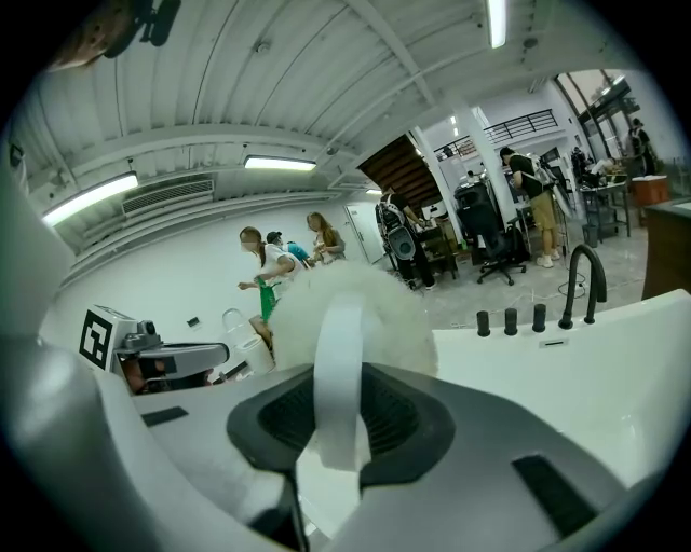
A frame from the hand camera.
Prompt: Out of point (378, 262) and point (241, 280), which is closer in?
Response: Point (241, 280).

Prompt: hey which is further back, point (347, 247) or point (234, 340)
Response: Point (347, 247).

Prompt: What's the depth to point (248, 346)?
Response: Approx. 1.86 meters.

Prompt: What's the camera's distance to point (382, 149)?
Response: Approx. 2.75 meters.

